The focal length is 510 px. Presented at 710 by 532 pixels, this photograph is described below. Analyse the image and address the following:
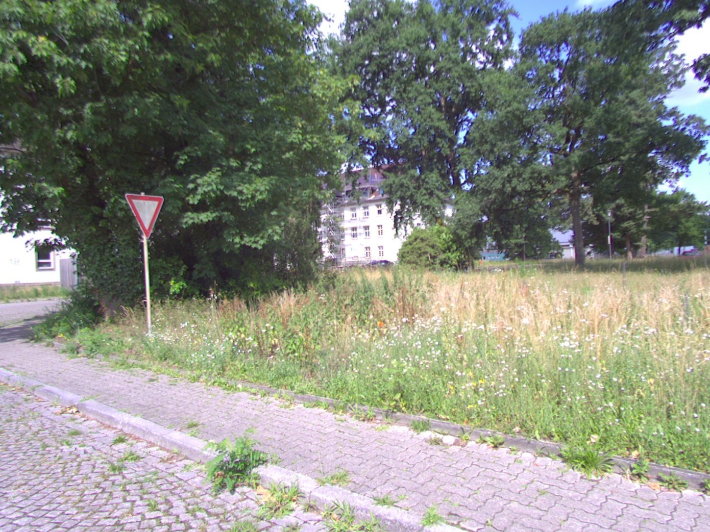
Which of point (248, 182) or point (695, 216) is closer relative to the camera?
point (248, 182)

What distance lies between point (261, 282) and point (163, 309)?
12.2ft

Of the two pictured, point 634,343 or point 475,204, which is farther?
point 475,204

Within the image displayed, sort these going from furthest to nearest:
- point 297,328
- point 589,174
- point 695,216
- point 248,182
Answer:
1. point 695,216
2. point 589,174
3. point 248,182
4. point 297,328

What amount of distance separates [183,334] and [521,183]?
1065 inches

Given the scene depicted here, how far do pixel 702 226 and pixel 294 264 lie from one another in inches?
2854

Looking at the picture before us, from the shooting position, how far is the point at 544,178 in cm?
3455

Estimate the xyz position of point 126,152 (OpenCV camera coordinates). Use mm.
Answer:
(-4977, -2415, 11159)

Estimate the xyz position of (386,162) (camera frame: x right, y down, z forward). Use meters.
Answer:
(3.40, -10.75, 54.49)

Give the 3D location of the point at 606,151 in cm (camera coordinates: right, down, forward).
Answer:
(1592, -705, 3201)

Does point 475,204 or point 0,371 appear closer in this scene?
point 0,371

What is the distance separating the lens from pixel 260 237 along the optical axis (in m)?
13.1

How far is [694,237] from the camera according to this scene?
235ft

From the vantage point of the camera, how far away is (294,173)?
14.6 metres

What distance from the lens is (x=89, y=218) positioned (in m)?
11.1

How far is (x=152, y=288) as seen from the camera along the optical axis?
11645 mm

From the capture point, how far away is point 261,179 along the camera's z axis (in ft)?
40.8

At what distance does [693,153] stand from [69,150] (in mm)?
35475

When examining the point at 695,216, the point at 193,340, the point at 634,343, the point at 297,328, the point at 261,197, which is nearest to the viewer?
the point at 634,343

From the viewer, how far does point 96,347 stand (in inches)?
360

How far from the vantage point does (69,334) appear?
11.0m

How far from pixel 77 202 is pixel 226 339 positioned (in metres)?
5.96

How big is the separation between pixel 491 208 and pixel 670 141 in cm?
1202
